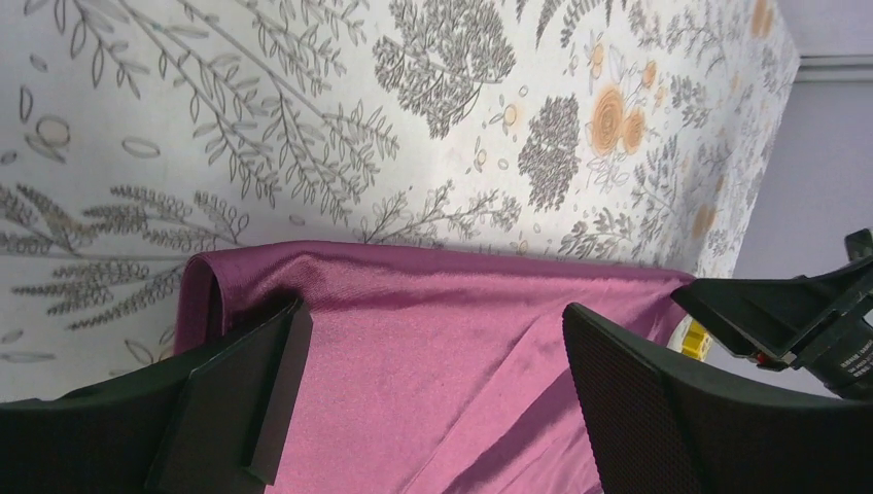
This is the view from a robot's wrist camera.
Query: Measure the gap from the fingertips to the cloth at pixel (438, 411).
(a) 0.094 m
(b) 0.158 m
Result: (a) 0.094 m
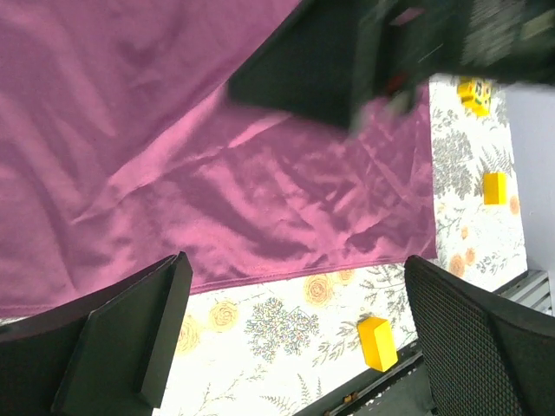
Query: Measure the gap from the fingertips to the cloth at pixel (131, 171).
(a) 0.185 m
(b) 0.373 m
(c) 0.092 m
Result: (a) 0.185 m
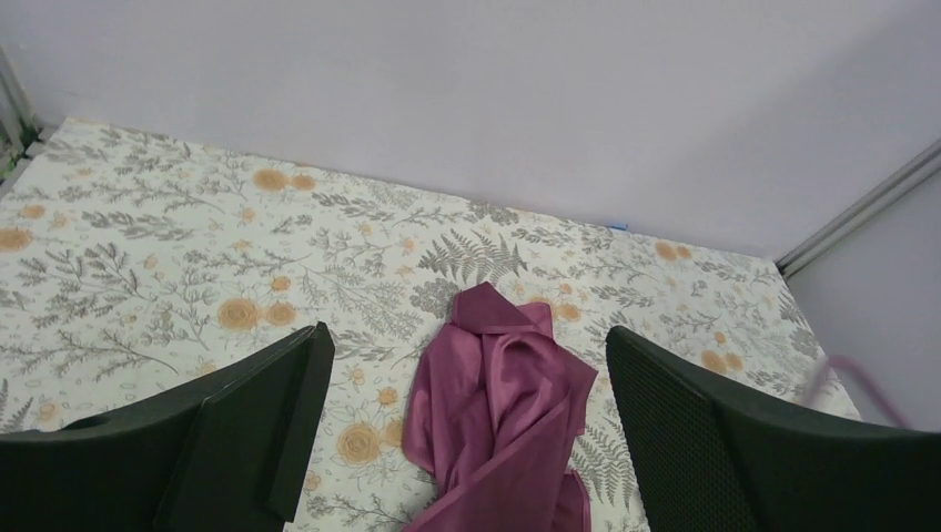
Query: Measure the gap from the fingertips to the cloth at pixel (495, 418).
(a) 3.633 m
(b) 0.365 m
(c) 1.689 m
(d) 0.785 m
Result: (b) 0.365 m
